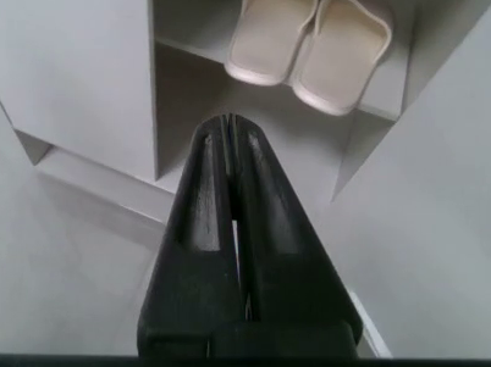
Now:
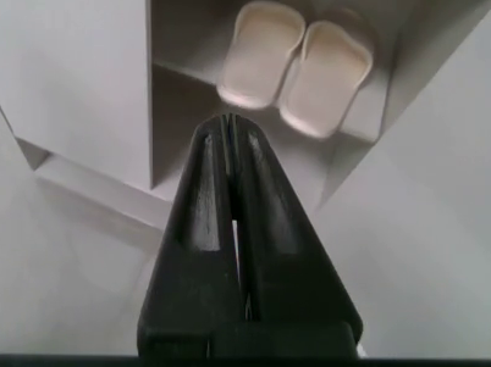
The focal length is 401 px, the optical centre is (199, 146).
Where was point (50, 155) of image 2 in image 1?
[53, 148]
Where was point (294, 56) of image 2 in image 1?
[307, 31]
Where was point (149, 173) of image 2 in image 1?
[154, 164]
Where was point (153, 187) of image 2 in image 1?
[158, 178]
